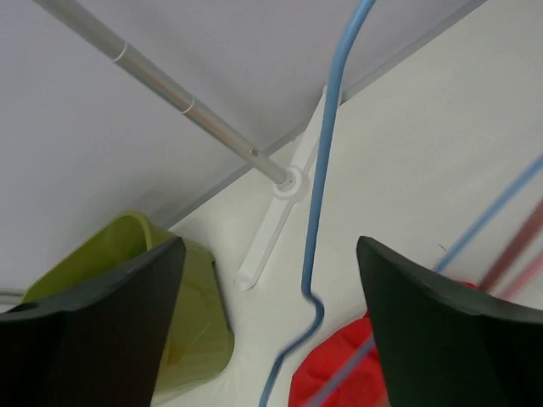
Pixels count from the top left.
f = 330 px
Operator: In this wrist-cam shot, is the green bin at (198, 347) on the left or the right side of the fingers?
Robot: From what I can see, left.
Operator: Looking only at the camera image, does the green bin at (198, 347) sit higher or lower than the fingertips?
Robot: In the camera image, the green bin at (198, 347) appears lower than the fingertips.
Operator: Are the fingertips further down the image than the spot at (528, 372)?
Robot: No.
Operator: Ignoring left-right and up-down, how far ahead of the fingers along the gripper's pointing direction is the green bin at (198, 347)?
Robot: 5.8 centimeters or so.
